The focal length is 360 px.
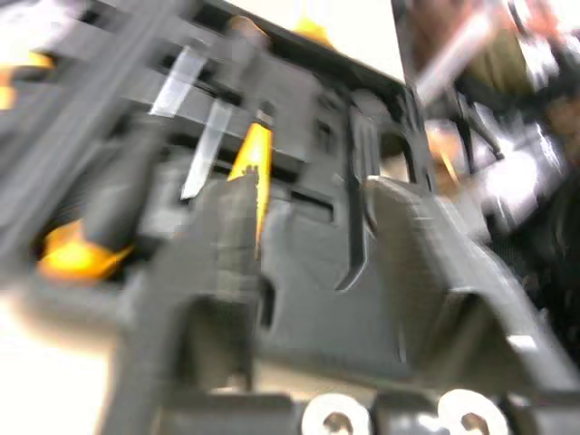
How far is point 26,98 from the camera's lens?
0.554 ft

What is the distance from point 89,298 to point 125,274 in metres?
0.021

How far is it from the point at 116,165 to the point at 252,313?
11.9 cm

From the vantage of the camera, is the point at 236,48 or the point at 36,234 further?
the point at 236,48

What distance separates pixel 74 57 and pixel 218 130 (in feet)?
0.305

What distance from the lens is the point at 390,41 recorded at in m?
0.477

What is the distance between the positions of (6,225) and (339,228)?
0.498ft

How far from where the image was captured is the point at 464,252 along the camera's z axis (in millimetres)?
65

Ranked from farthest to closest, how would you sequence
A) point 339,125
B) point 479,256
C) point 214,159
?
point 339,125, point 214,159, point 479,256

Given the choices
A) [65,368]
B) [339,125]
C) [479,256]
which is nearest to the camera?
[479,256]

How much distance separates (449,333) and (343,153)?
0.195 meters

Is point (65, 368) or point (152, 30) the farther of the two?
point (152, 30)

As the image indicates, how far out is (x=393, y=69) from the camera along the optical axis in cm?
41.8

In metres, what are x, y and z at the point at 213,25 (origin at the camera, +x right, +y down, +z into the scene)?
(-0.061, -0.150, 0.275)

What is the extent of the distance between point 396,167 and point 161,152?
0.594ft

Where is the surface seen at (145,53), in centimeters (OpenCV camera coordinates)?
(-9.1, -10.2, 22.0)

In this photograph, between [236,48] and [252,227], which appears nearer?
[252,227]

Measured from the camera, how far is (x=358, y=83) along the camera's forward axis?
31.5 cm

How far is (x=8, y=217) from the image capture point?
0.418 ft

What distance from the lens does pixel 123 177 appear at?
151 mm

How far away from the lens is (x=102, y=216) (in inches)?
5.38

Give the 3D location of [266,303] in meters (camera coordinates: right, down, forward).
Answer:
(-0.011, 0.038, 0.158)

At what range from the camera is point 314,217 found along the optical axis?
20.3 centimetres
